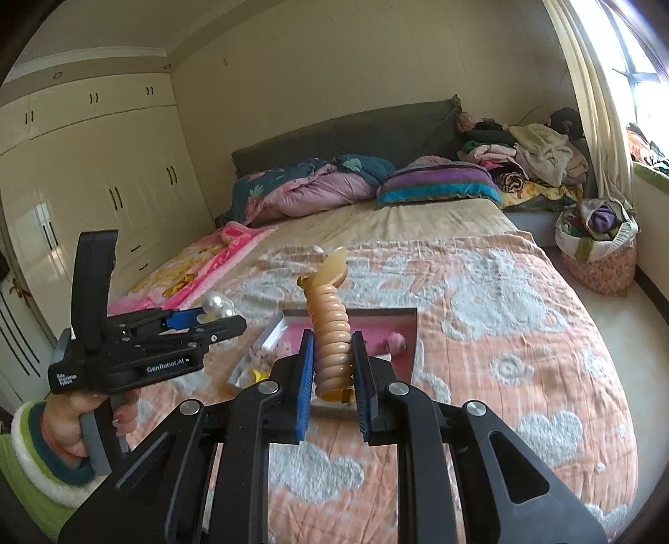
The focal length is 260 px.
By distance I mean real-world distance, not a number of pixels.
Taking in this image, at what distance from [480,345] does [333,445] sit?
28.4 cm

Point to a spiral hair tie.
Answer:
[332, 330]

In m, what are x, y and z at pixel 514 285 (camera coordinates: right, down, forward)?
(0.408, 0.024, 0.468)

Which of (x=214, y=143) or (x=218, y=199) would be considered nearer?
(x=214, y=143)

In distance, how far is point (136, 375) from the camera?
11.8 centimetres

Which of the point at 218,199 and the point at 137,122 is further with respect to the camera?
the point at 218,199

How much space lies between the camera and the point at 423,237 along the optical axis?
82.9 centimetres

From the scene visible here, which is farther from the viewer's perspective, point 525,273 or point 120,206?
point 120,206

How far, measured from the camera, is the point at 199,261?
117.7cm

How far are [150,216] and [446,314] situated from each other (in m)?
2.717

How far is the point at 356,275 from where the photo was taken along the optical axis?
0.698 meters

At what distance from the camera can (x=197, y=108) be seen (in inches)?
86.05

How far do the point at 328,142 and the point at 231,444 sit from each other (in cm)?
225.4

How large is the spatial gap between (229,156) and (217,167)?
8.95 inches

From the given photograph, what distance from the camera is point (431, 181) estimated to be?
112.0 centimetres

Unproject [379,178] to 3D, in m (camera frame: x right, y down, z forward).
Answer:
(0.264, -0.533, 1.345)

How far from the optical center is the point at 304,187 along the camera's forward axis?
1.433m

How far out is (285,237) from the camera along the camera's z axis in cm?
123.8
